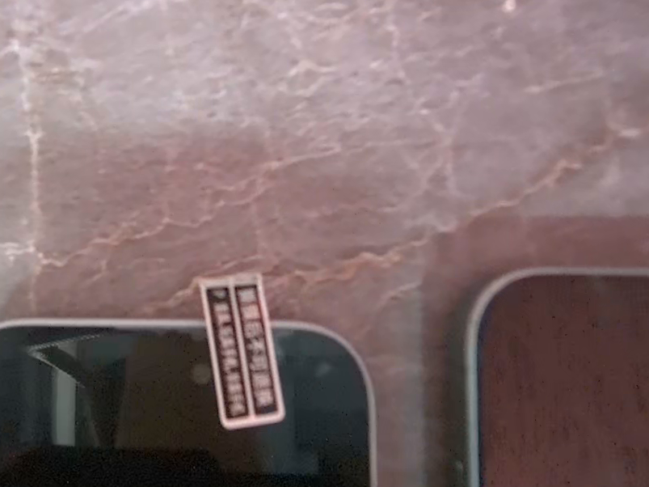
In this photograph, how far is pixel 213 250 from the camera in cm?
10.1

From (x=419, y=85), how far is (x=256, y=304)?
0.05 metres

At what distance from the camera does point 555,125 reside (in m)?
0.12

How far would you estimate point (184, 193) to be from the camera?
100 millimetres

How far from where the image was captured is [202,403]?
0.289ft

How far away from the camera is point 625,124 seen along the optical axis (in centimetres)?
12.3

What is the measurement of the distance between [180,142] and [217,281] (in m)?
0.03

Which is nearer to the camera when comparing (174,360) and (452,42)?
(174,360)

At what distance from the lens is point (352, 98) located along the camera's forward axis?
0.11 metres

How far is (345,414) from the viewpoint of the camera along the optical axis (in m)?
0.09

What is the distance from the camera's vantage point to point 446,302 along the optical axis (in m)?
0.11

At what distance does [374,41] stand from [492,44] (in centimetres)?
2.2

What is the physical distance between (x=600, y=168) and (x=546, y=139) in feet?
0.04

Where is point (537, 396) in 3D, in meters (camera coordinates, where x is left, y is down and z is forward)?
(-0.032, 0.023, 0.105)

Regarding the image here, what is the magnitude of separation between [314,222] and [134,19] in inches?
1.98

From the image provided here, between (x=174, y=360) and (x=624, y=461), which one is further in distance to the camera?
(x=624, y=461)

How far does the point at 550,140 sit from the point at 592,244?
0.063 ft

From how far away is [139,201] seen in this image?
0.321 ft

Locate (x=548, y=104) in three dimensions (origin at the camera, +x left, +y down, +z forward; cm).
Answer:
(-3.9, -2.4, 11.9)

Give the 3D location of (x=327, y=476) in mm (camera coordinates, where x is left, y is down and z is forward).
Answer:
(0, 35, 93)
